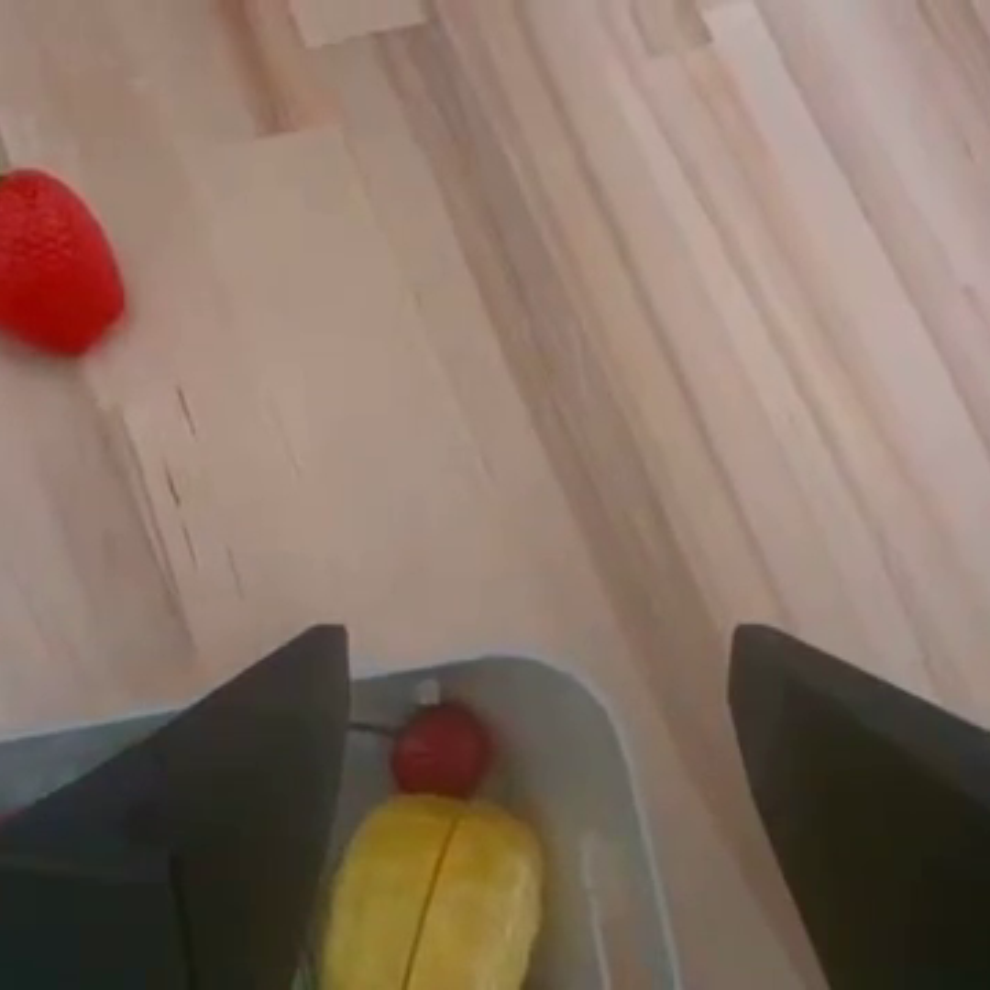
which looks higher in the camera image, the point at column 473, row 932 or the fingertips the fingertips
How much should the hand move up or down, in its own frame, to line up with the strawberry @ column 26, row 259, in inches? up by 1.3in
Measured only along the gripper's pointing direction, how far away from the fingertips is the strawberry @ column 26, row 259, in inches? 5.0in
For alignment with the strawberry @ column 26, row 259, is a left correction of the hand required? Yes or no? yes
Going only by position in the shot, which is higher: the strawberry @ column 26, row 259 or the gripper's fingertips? the strawberry @ column 26, row 259
